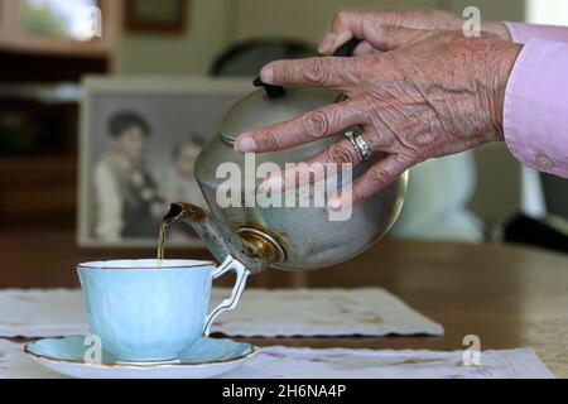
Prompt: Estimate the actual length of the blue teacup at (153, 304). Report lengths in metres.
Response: It measures roughly 0.093 meters.

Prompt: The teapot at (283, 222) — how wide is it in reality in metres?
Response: Close to 0.168 meters.

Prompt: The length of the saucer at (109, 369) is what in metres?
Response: Somewhere around 0.133 meters.

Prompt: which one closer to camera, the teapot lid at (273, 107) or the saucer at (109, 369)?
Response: I'd say the saucer.

